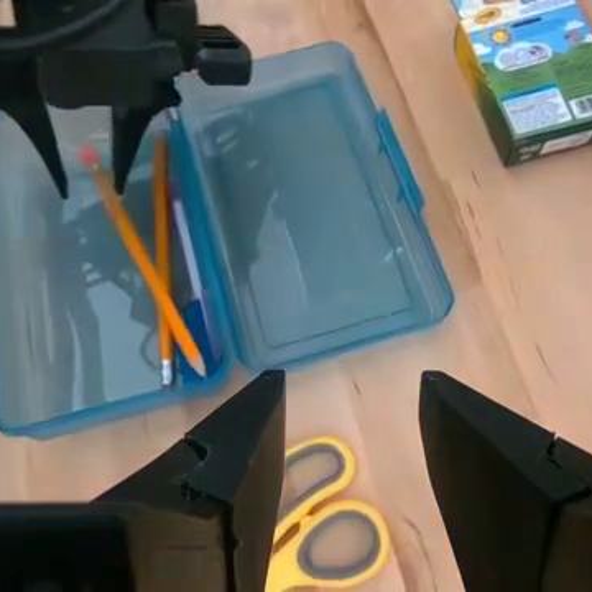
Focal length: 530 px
the purple pen at column 191, row 268 sideways correction = 83 mm left
the purple pen at column 191, row 268 forward distance from tips along the gripper's axis = 221 mm
